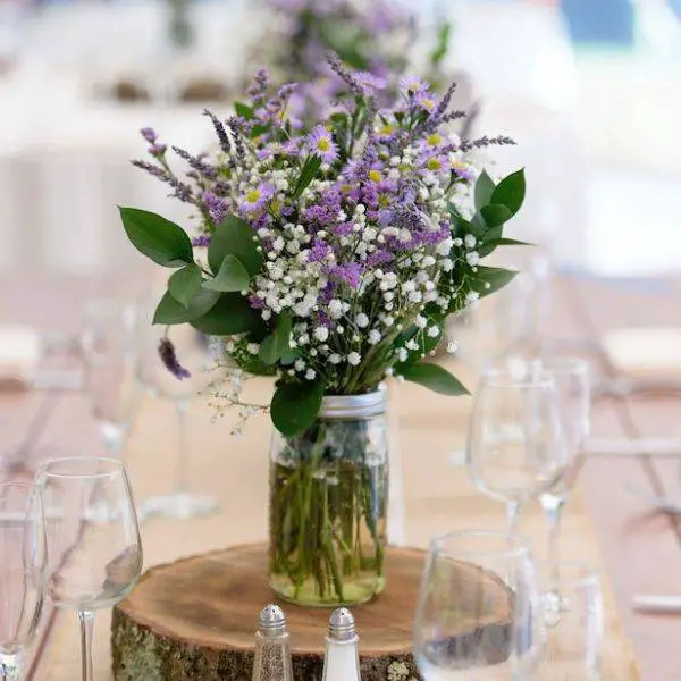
Prompt: The wine glass stem at <182, 446> — depth? Roughly is fine. Tell me briefly.
Response: Close to 8 feet.

Prompt: The glass jar at <330, 504> — depth? Roughly is fine. Tell me briefly.
Response: Close to 6 feet.

Prompt: The drinking glass at <573, 437> — depth? Roughly is fine. Tell me briefly.
Response: Close to 7 feet.

Prompt: The flower bouquet at <329, 294> — depth? Roughly is fine. Tell me briefly.
Response: Close to 6 feet.

Prompt: The spot at <499, 461> — depth? Roughly is fine. Tell me briefly.
Response: Close to 7 feet.

Prompt: The salt shaker at <272, 647> — depth? Roughly is fine. Tell me briefly.
Response: Close to 6 feet.

Prompt: Is the spot at <108, 341> set back farther from the camera than the spot at <308, 487>? Return a boolean.
Response: True

